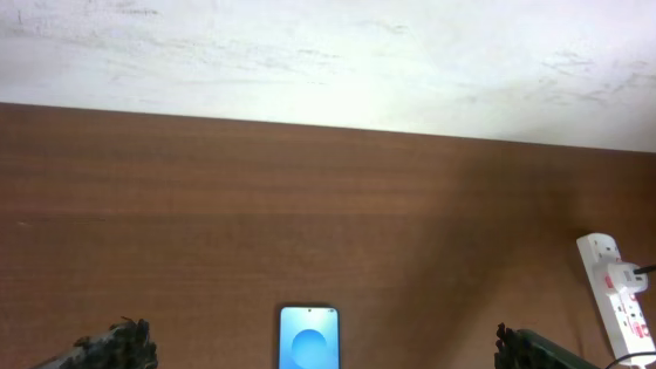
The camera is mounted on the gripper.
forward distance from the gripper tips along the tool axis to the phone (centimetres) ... 27.3
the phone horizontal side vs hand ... left
